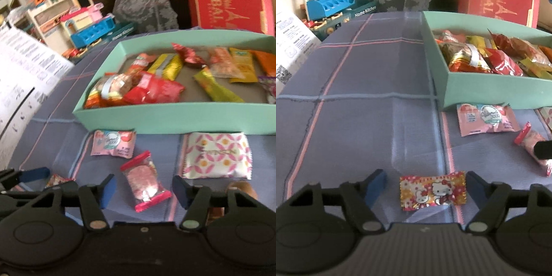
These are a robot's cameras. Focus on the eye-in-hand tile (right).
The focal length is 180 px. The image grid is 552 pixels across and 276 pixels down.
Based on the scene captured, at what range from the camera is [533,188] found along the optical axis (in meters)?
0.080

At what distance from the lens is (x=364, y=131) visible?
19.7 centimetres

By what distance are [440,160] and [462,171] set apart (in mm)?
24

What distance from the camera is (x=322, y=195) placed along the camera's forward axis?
3.21 inches

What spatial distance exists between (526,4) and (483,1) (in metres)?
0.189

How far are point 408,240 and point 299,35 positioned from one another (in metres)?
0.570

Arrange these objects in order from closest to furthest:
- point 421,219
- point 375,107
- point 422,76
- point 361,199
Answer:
point 361,199, point 421,219, point 375,107, point 422,76

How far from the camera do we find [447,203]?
0.150m

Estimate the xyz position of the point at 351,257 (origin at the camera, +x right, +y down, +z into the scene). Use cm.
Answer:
(-2.0, 3.7, 4.5)

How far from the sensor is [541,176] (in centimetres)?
16.3

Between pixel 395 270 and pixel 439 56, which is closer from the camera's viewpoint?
pixel 395 270

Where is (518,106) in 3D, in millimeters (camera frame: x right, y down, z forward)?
(144, -43, 218)

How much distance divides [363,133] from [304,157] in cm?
7.4

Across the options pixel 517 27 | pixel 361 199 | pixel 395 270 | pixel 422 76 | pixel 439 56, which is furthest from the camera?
pixel 517 27

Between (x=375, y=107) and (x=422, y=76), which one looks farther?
(x=422, y=76)

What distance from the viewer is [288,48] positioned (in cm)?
33.5

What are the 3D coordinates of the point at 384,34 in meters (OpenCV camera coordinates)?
(-0.069, -0.228, 0.350)

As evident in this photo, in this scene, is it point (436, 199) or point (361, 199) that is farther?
point (436, 199)

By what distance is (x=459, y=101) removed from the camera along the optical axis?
204 mm

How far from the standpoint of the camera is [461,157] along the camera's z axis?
18.1 cm

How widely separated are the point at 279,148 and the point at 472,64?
261 millimetres

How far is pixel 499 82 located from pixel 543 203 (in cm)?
15.1

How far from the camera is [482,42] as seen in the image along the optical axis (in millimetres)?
287
